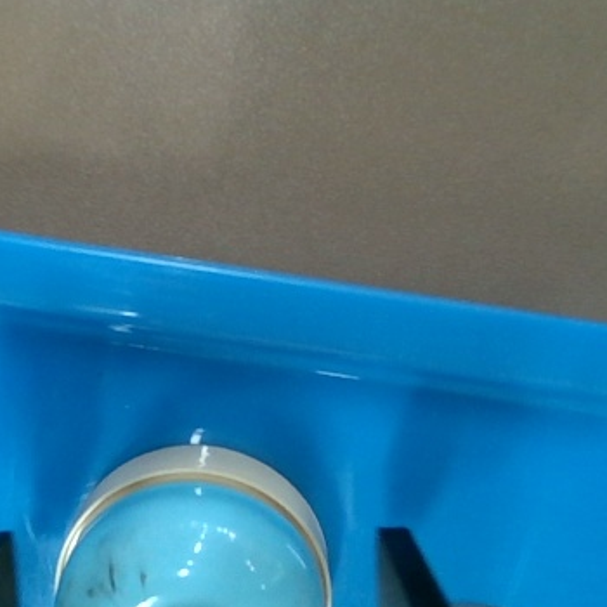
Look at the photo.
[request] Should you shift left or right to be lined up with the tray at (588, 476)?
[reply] right
